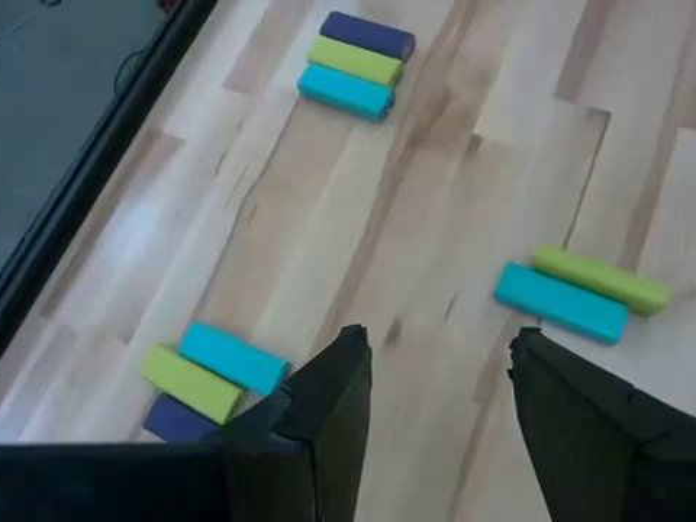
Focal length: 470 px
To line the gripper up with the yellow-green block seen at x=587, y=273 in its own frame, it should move 3.9 inches to the right and 1.7 inches down.
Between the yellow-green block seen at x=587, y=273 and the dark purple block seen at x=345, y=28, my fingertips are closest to the yellow-green block.
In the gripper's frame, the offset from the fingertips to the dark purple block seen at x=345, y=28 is 2.2 inches to the left, 4.2 inches up and 12.6 inches forward.
